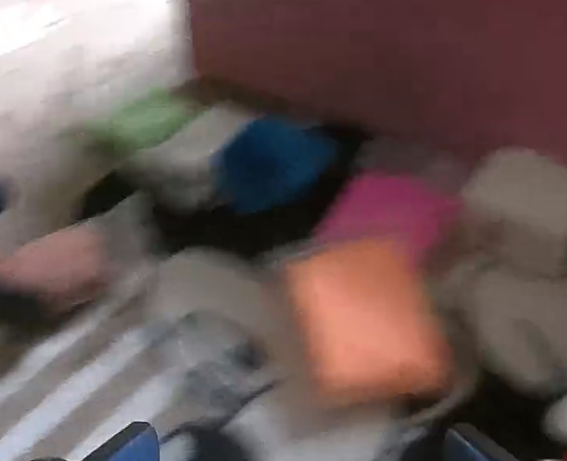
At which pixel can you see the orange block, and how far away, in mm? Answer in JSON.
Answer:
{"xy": [362, 327], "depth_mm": 174}

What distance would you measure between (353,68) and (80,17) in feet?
0.98

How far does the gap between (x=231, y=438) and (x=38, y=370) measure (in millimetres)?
78

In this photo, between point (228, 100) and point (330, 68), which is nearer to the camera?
point (330, 68)

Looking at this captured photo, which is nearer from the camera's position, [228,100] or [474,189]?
[474,189]

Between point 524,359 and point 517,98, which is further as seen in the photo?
point 517,98

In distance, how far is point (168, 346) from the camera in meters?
0.20

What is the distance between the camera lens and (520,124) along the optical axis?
225 millimetres

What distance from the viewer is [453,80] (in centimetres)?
23.3

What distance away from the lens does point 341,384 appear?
6.49 inches

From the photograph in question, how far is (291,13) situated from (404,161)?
8.8 cm

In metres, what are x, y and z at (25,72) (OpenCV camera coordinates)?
(-0.182, -0.116, 0.380)

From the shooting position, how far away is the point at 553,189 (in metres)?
0.21

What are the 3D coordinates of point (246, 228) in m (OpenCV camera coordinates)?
(-0.015, -0.001, 0.237)

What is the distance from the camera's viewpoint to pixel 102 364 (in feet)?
0.63

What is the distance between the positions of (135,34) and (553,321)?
1.143 ft

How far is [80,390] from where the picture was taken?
0.19 metres

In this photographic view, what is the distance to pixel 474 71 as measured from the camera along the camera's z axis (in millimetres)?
224
